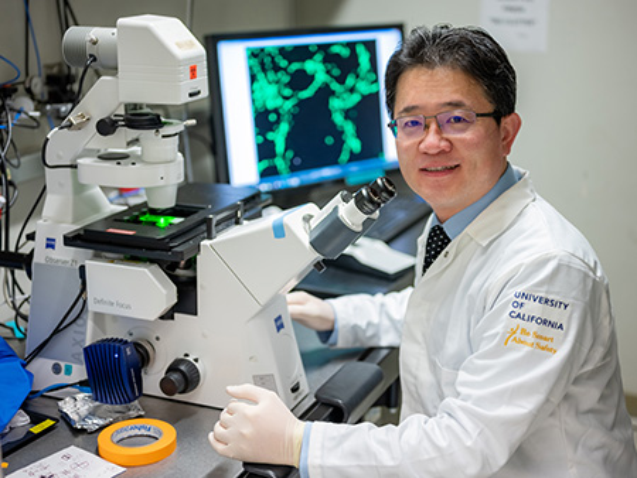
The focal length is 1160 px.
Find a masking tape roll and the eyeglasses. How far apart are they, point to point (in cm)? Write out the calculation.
Masking tape roll: at (138, 453), depth: about 153.6 cm
Eyeglasses: at (442, 120), depth: about 161.4 cm
Difference in the image plane: about 60.8 cm
Depth difference = 161.4 - 153.6 = 7.8 cm
Distance = sqrt(difference in the image plane^2 + depth difference^2) = sqrt(60.8^2 + 7.8^2) = 61.3 cm
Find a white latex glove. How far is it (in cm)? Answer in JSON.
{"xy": [258, 429], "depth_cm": 152.1}
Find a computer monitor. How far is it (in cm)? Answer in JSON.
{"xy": [300, 106], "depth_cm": 243.0}
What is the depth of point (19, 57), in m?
1.992
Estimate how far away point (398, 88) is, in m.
1.667
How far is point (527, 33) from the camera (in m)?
2.673
